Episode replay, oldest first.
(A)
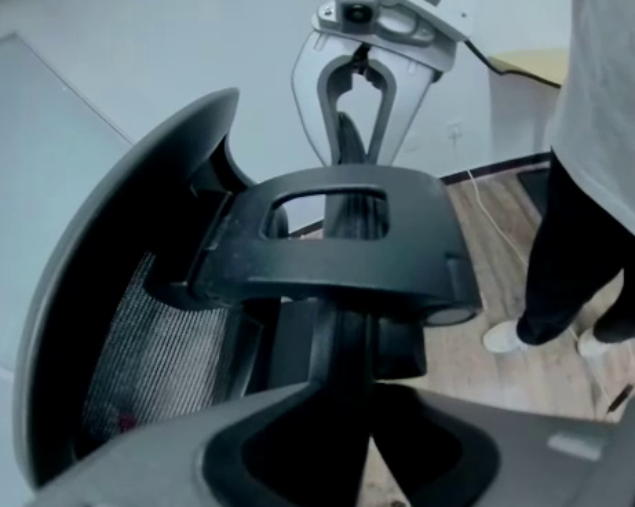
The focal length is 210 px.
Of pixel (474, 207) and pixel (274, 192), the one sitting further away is pixel (474, 207).
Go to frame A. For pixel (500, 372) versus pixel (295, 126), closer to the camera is pixel (500, 372).
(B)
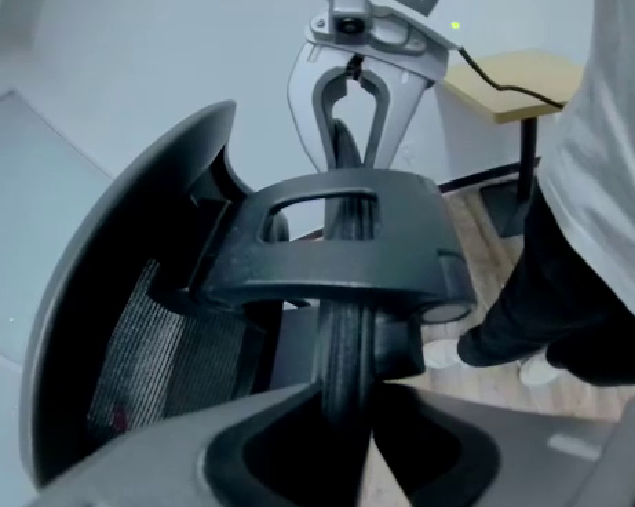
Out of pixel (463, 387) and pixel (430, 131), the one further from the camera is pixel (430, 131).
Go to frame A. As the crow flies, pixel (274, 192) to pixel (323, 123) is 0.081 metres.
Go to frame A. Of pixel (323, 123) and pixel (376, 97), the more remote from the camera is pixel (376, 97).
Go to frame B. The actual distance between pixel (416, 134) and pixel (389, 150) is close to 1.227 metres.
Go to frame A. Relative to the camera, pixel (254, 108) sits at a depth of 0.958 metres.
